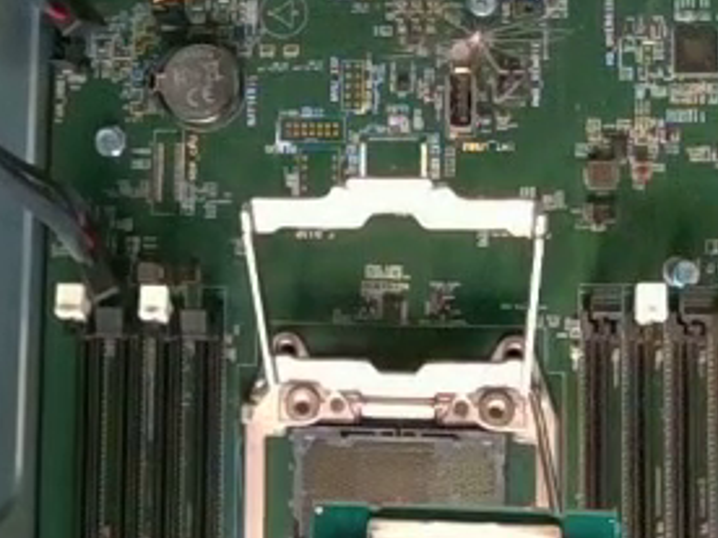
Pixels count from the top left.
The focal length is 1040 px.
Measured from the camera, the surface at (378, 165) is 257 mm away.
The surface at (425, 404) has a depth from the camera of 250 mm.
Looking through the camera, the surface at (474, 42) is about 254 mm away.
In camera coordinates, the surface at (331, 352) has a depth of 258 mm.
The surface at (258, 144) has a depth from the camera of 259 mm.
